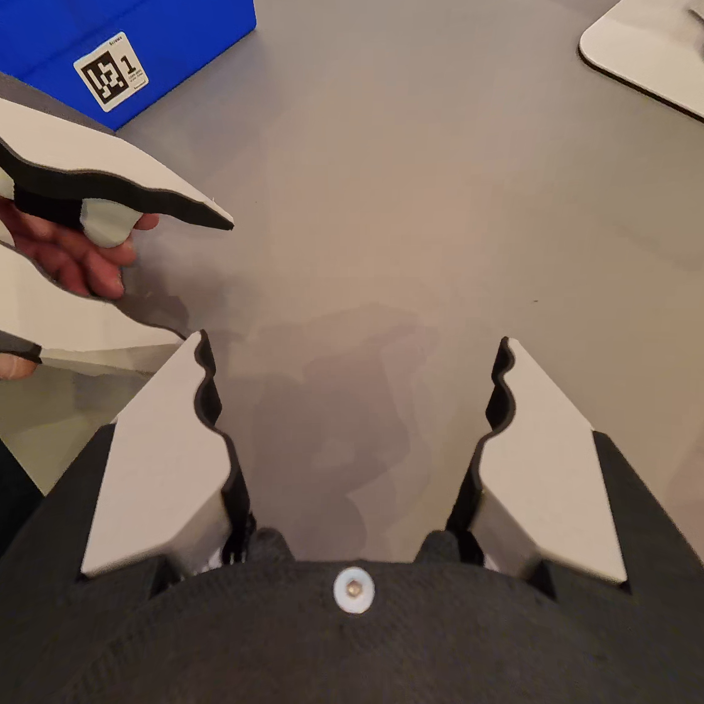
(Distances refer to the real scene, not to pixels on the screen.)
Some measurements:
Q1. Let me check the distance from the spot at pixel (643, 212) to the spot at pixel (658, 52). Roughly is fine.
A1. about 0.15 m

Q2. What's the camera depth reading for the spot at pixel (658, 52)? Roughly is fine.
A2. about 0.26 m

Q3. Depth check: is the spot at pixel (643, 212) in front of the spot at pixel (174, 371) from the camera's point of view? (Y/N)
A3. N

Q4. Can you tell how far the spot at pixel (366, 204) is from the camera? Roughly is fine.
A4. about 0.22 m

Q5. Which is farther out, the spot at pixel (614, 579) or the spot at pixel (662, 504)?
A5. the spot at pixel (662, 504)

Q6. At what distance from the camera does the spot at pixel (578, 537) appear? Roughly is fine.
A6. about 0.06 m

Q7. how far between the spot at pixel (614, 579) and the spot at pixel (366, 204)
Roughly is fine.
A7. about 0.22 m

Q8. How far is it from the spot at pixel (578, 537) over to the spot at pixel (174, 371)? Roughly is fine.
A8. about 0.11 m

